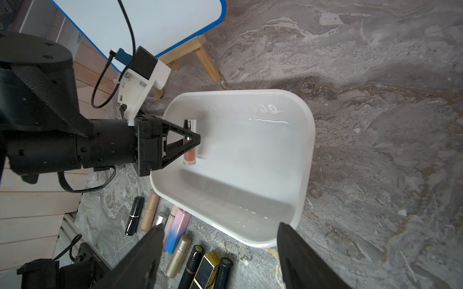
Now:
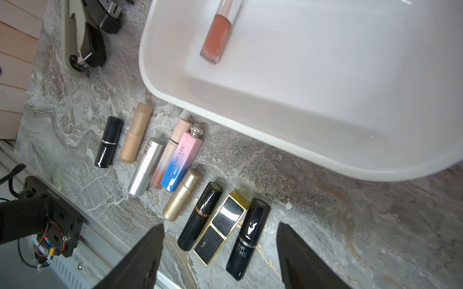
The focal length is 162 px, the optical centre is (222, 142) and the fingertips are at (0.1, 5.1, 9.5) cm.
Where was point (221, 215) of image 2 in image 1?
[200, 272]
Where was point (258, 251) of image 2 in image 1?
out of view
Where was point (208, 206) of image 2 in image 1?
[193, 265]
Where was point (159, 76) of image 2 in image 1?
[161, 177]
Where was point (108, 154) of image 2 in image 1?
[133, 224]
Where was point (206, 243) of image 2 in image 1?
out of view
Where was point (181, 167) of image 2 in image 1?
[176, 235]
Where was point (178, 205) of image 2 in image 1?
[175, 264]
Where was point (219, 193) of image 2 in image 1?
[200, 254]
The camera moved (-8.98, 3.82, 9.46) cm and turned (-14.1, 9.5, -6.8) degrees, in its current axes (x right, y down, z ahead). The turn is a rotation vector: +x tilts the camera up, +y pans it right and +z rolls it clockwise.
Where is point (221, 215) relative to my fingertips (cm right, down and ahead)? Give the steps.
Same point in image 1: (200, 272)
Lens distortion: small
Corrected for the turn = (200, 272) rotated by (14.1, -9.5, 6.8) degrees = (165, 216)
Parallax in x = 165 - 221 = -56 px
Pixels from centre = 165 - 222 = -57 px
Depth = (focal length · move right - pixels from centre · move ahead) / parallax = (162 · (-8.98) - (-57) · 9.46) / (-56) = (-1454.76 - (-539.22)) / (-56) = -915.54 / (-56) = 16.3 cm
Right of the camera ≈ -0.1 cm
Down from the camera ≈ 6.9 cm
Offset = (right, down, depth) - fingertips = (-0.1, 6.9, 16.3) - (0.1, 5.1, 9.5) = (-0.2, 1.8, 6.8) cm
Between the fingers? no
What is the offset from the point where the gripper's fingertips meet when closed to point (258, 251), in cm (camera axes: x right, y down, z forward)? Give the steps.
Same point in image 1: out of view, so can't triangulate
Estimated depth ≈ 17.3 cm
Right of the camera ≈ 3.9 cm
Down from the camera ≈ 10.9 cm
Offset = (right, down, depth) - fingertips = (3.9, 10.9, 17.3) - (0.1, 5.1, 9.5) = (3.8, 5.8, 7.8) cm
Between the fingers? no
